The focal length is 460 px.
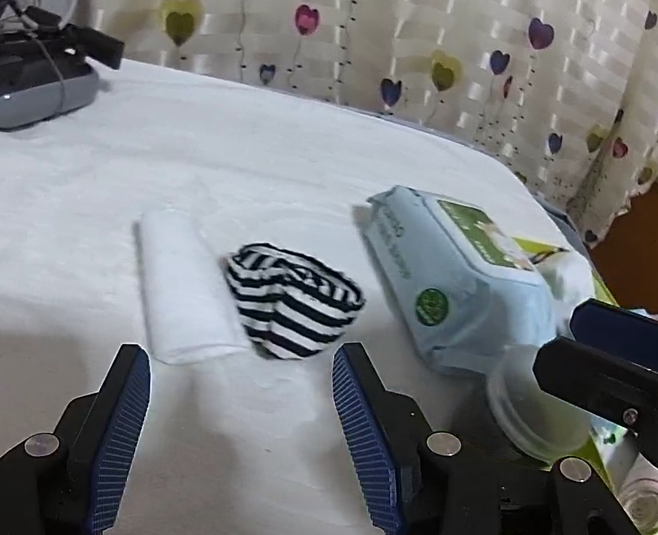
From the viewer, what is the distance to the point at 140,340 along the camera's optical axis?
224mm

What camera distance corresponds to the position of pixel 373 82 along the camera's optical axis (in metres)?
0.724

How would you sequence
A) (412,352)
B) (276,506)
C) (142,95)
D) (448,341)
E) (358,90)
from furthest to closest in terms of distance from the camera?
(358,90)
(142,95)
(412,352)
(448,341)
(276,506)

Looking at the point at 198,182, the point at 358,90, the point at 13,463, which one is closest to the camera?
the point at 13,463

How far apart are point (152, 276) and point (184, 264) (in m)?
0.019

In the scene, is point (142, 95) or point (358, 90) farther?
point (358, 90)

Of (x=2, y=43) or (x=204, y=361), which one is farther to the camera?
(x=2, y=43)

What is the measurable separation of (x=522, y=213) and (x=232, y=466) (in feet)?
1.561

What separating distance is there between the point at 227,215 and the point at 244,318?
4.30 inches

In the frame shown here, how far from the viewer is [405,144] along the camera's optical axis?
55.7 centimetres

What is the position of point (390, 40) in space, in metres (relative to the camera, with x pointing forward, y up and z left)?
(0.668, 0.353, -0.109)

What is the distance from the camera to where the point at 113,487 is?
0.076 m

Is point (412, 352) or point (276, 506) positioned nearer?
point (276, 506)

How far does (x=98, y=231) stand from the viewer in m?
0.267

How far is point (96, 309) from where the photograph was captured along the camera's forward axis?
0.741 ft

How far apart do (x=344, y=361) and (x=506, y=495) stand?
54mm

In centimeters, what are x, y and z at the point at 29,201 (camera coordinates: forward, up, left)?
(25.9, 4.2, 19.7)

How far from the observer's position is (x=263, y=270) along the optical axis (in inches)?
9.34

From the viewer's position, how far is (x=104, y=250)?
25.8cm

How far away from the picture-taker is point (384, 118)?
59.4 centimetres

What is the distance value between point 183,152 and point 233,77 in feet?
1.120

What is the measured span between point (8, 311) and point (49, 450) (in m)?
0.175

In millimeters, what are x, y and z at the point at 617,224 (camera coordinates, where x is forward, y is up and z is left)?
(1056, 96, -778)
